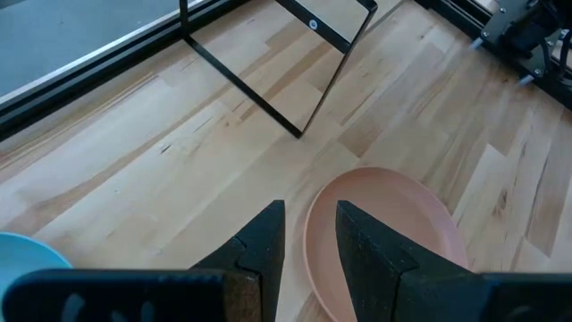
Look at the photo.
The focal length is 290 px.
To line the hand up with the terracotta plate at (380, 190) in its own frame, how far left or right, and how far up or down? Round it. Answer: Right: 10 centimeters / down: 10 centimeters
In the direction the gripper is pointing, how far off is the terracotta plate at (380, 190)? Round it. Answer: 22 centimeters
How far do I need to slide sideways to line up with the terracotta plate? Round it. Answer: Right: 10 centimeters
